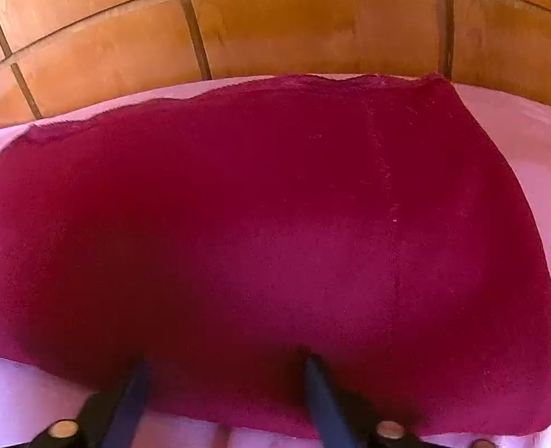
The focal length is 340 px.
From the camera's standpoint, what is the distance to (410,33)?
426 mm

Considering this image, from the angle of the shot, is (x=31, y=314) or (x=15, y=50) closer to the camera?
(x=31, y=314)

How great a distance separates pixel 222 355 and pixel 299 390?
0.107ft

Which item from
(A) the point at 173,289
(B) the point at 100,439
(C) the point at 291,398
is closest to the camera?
(B) the point at 100,439

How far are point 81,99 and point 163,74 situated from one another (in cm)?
17.4

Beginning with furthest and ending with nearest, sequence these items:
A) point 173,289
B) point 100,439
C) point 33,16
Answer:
point 33,16 > point 173,289 > point 100,439

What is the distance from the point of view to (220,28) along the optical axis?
45.4 centimetres

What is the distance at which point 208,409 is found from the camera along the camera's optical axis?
4.29 inches

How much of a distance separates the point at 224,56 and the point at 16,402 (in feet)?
1.68

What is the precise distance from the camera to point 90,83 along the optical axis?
514mm

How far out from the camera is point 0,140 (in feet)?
1.58

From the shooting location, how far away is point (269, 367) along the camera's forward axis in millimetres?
119

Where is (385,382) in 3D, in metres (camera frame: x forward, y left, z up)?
(0.111, -0.042, -0.056)

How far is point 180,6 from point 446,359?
1.758ft

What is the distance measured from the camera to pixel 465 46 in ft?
1.37

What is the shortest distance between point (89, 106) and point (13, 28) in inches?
9.49

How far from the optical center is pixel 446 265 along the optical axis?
142 millimetres

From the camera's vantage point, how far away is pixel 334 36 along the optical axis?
450mm

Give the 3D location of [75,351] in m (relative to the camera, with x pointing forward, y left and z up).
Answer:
(0.126, 0.088, -0.055)

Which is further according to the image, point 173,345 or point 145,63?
point 145,63

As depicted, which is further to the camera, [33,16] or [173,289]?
[33,16]

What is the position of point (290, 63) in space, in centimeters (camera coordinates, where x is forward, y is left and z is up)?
(48.5, -3.0, 24.7)
